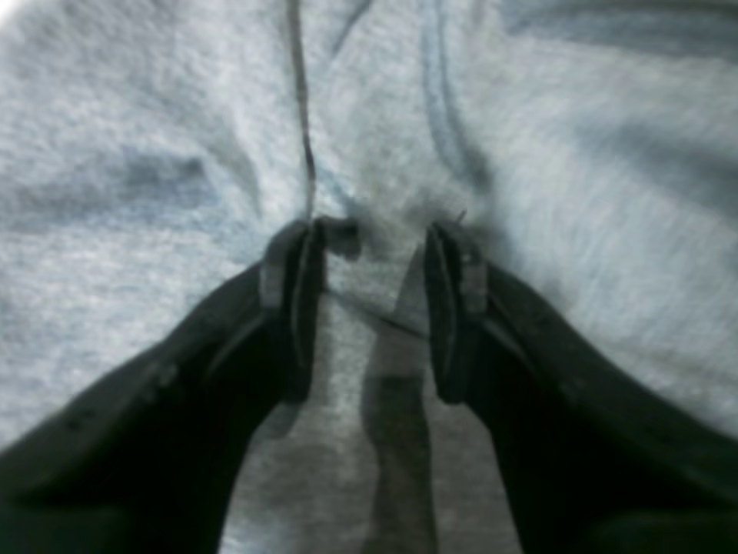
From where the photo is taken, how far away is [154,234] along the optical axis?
0.108 m

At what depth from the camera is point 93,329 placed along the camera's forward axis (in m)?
0.106

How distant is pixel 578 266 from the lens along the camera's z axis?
125 mm

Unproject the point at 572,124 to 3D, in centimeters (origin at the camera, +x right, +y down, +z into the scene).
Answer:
(6.1, -4.6, 12.4)

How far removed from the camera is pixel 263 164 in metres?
0.108

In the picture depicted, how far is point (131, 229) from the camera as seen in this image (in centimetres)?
10.7

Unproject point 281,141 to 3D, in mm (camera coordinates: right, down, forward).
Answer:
(-22, -35, 108)

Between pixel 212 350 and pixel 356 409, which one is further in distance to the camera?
pixel 356 409

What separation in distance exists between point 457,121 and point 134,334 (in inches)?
4.03

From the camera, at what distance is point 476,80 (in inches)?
4.63

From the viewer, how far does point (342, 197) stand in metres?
0.112

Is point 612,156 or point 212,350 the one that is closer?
point 212,350

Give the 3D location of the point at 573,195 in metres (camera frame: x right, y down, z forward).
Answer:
(0.062, -0.025, 0.124)

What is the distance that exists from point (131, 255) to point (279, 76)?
59 mm

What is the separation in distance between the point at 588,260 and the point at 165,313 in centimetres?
12.0

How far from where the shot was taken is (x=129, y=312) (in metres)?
0.107

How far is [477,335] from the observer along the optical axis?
7.9cm

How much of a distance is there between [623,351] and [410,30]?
0.368 ft

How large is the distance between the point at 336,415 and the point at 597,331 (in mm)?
82

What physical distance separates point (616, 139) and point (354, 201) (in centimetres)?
8.4
